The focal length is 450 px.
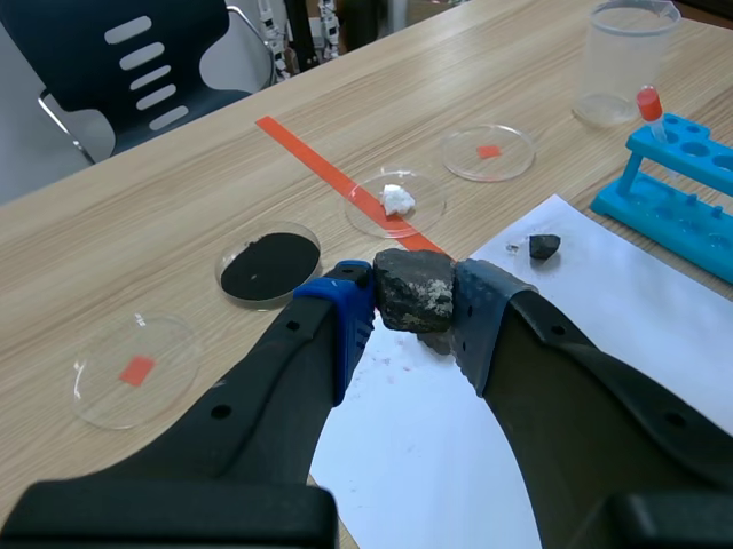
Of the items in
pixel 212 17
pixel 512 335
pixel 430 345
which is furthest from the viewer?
pixel 212 17

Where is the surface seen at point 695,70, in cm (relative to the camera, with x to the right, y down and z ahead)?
(36.7, -24.0, 50.3)

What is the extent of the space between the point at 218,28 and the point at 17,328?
36.83 inches

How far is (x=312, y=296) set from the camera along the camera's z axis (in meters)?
0.115

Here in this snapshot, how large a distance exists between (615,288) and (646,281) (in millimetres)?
24

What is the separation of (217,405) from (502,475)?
0.217m

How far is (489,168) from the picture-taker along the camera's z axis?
424 mm

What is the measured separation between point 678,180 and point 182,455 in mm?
456

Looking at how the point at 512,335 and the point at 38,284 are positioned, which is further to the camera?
the point at 38,284

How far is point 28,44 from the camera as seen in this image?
2.614 feet

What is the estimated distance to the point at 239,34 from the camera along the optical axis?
1663 millimetres

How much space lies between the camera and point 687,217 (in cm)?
34.4

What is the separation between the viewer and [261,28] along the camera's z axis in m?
1.683

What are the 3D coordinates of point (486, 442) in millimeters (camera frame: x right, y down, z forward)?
(68, 94, 263)

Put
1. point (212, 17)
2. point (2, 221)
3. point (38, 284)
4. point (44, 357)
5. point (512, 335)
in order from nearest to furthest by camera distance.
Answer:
1. point (512, 335)
2. point (44, 357)
3. point (38, 284)
4. point (2, 221)
5. point (212, 17)

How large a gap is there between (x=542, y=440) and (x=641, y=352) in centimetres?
23.5

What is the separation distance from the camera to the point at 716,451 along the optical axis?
2.63 inches

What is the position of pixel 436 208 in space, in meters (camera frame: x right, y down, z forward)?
(0.058, -0.065, 0.395)

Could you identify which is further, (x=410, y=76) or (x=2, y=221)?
(x=410, y=76)

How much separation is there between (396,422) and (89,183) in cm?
41.8

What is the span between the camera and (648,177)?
1.234 ft

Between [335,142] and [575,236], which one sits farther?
[335,142]

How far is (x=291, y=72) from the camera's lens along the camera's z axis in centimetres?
185.8
